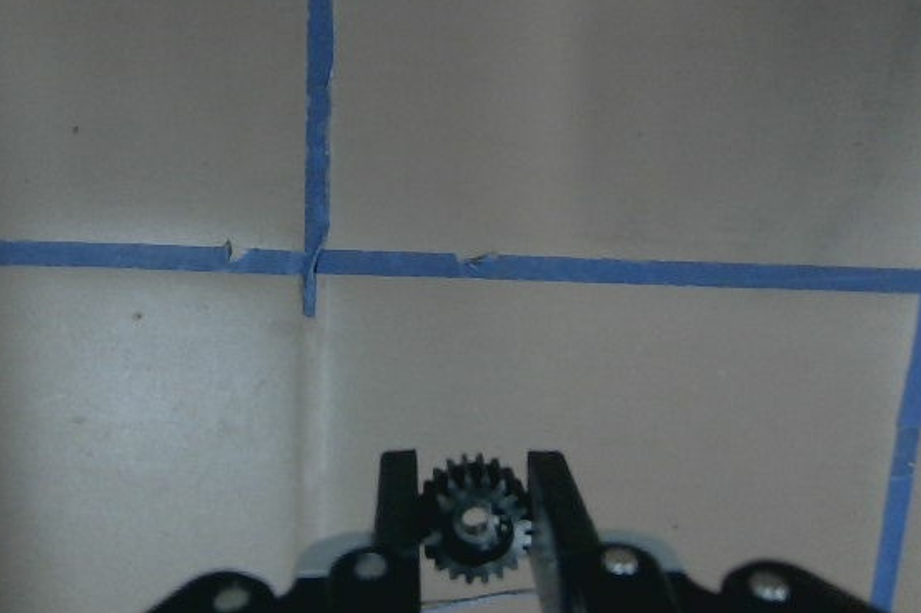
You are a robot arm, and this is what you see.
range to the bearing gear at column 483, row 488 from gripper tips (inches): 0.7
